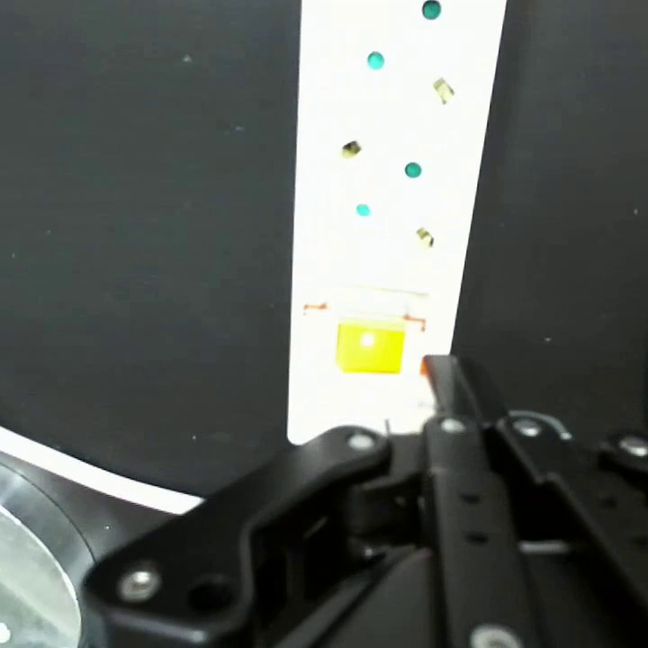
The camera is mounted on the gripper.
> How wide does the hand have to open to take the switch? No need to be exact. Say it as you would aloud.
Twenty millimetres
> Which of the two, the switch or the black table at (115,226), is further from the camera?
The black table
